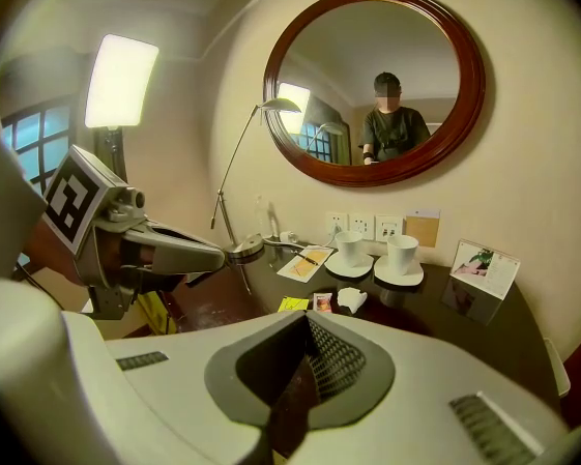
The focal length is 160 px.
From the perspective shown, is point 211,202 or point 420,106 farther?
point 211,202

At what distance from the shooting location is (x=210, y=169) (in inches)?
43.00

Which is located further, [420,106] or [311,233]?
[311,233]

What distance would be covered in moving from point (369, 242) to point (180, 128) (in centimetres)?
137.6

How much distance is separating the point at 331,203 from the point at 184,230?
3.470 ft

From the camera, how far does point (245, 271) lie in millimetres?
543

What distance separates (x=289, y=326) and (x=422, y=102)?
0.558 meters

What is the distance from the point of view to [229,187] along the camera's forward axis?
0.986 m

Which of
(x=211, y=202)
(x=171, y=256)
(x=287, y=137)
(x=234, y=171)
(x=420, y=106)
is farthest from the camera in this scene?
(x=211, y=202)

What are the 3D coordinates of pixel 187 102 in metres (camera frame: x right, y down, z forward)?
(-0.789, -0.965, 0.860)

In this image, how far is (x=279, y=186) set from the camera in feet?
2.302

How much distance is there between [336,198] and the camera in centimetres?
54.1

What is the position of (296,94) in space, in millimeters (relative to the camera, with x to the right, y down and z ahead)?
(14, -527, 482)

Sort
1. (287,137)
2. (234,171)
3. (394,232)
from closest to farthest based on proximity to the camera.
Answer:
(394,232), (287,137), (234,171)

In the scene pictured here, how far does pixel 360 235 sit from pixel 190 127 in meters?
1.338

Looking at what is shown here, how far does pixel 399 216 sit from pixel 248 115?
827 millimetres

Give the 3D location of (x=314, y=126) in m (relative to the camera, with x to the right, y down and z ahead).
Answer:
(0.079, -0.376, 0.487)

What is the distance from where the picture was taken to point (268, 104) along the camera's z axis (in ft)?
1.114

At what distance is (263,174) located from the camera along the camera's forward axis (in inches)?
29.12

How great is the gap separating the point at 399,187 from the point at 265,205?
2.000 feet

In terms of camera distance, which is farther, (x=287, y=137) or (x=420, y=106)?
(x=287, y=137)

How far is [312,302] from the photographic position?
357 mm

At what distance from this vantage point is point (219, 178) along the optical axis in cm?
104.6
